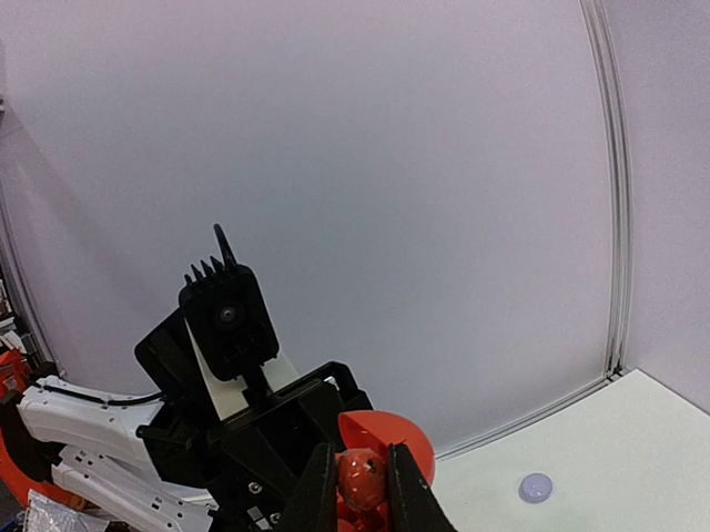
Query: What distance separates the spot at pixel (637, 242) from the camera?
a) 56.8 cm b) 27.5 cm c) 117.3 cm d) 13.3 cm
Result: a
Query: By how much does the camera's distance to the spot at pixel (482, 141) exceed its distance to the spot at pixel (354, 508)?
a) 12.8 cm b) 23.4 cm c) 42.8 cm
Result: c
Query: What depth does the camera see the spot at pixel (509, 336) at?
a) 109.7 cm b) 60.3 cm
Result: b
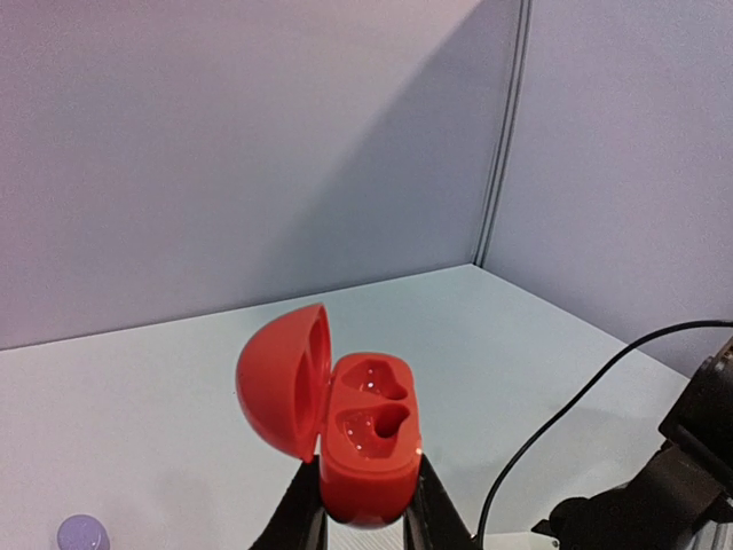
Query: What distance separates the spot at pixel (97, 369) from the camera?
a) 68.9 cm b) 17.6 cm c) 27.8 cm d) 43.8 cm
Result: d
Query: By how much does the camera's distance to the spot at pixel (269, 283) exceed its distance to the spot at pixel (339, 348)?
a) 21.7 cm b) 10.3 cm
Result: b
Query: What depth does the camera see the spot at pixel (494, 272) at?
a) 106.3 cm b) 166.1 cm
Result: a
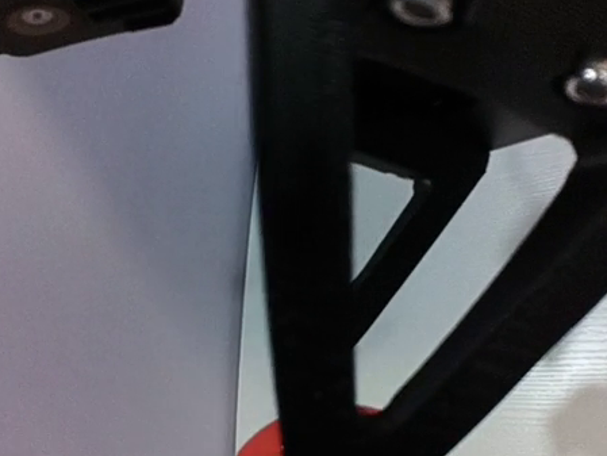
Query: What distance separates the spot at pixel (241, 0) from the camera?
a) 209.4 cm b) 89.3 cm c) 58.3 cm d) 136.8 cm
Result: c
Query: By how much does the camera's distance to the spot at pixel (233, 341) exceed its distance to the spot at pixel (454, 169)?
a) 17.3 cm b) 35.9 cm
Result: b
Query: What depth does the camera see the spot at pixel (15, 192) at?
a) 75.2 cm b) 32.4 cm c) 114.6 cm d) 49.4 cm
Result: b
